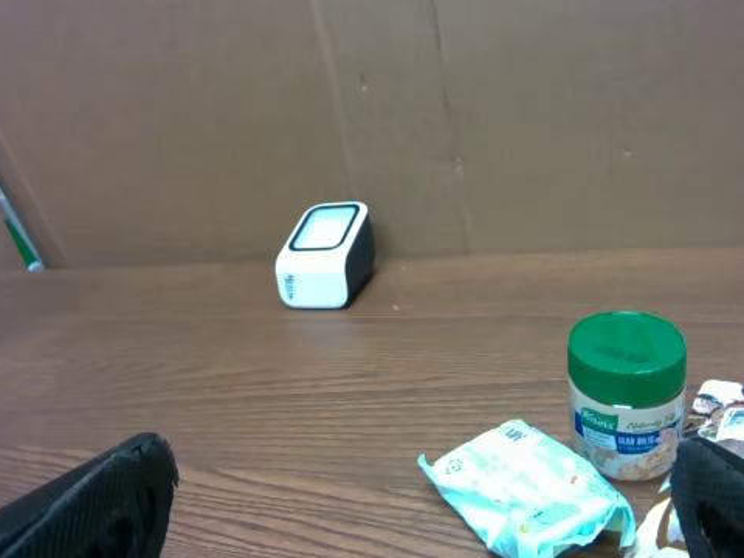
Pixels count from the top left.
### How much lateral travel brings the tool tip in line with the green-lidded jar?
A. 10.4 cm left B. 10.4 cm right
B

### To aim at the pale green packet, must I shift up or down in what my camera sees?
A. down B. up
A

### how far left-right is the pale green packet relative to the hand
A. 5.1 cm left B. 5.1 cm right
B

### Does the TCP fall short of the green-lidded jar after 6 cm along its heading?
A. No B. Yes
B

### Is the gripper going to be short of the pale green packet even after moving 6.5 cm in the direction it points?
A. No B. Yes
B

